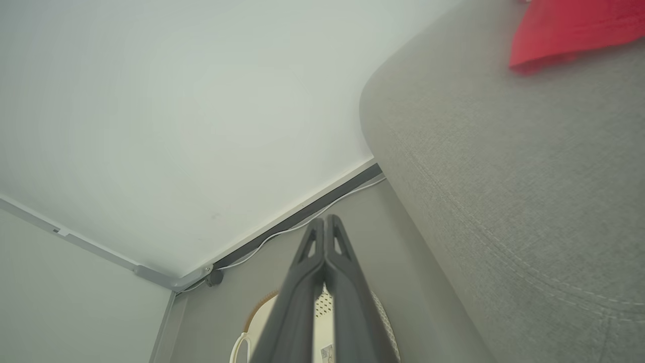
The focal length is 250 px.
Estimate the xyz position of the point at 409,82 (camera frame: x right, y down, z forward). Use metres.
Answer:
(0.126, -0.138, 0.343)

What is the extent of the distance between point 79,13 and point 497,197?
72.8 cm

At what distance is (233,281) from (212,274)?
91mm

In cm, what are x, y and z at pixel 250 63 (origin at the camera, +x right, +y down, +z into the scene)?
(-15.3, -26.3, 55.1)

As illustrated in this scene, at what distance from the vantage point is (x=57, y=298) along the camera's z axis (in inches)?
24.64

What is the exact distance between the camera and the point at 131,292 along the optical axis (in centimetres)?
80.2

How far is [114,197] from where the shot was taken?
0.71 meters

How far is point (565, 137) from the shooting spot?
0.16 m

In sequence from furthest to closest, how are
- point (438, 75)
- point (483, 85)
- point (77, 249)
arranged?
point (77, 249) → point (438, 75) → point (483, 85)

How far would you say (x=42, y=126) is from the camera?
0.56 m

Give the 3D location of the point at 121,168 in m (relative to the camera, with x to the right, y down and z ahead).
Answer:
(-0.531, -0.037, 0.656)

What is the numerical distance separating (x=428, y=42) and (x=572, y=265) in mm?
375

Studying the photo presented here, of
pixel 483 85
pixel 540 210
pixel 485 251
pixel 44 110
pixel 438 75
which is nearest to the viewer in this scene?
pixel 540 210

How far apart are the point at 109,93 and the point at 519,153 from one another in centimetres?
73.9

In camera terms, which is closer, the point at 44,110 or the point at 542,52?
the point at 542,52

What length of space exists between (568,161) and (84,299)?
1047mm

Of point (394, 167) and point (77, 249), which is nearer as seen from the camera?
point (394, 167)

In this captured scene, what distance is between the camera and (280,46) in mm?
539

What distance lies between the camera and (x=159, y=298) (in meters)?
0.87

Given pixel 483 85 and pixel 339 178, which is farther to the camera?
pixel 339 178

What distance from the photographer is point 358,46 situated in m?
0.56

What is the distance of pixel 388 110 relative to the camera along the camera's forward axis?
0.35 m

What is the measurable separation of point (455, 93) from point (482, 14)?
0.527 ft
